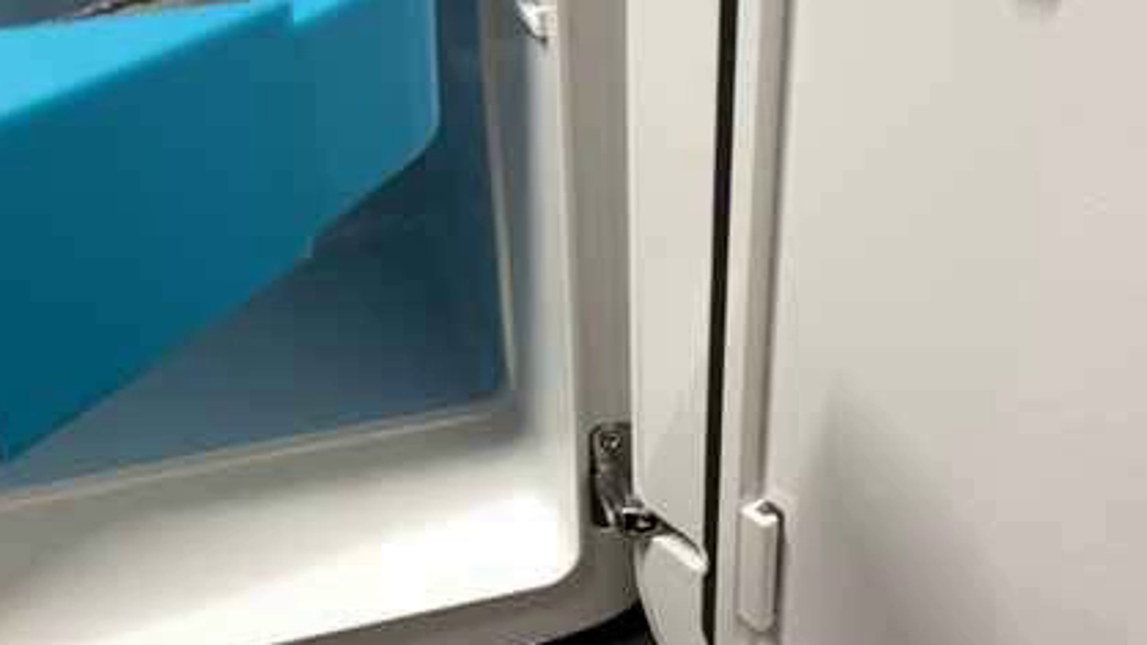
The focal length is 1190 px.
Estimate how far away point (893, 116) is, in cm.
21.1
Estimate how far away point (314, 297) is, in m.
0.458
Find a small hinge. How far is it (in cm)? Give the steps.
Pixel: (618, 511)
Opposite edges: (596, 426), (630, 534)
Size in the image = √((630 - 596)² + (534 - 426)²) = 113 px
True size ≈ 2.9 cm
Depth = focal length · true size / size in the image = 1190 · 2.9 / 113 = 30.5 cm
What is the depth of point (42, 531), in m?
0.360
